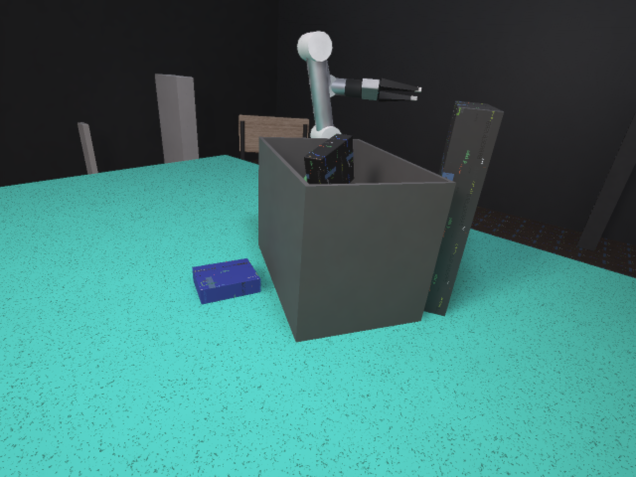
Input: is the box near (469, 180) behind the point at (29, 470) depth-wise
Output: Yep.
Input: Depth of the point at (361, 226) from the viewer? A rough figure will do.
Output: 424 millimeters.
Input: What distance is the point at (407, 320) from the camera at? A rough figure will do.
Output: 525 millimeters.
Input: What's the z-distance of the point at (407, 367) from the camera? A rough figure will do.
Output: 447 millimeters.
Input: From the camera, how far is the point at (203, 267)? A rough figure will do.
Output: 575 millimeters.
Input: What is the distance between the camera and the point at (394, 275)? A rough figure will do.
Output: 476 millimeters.
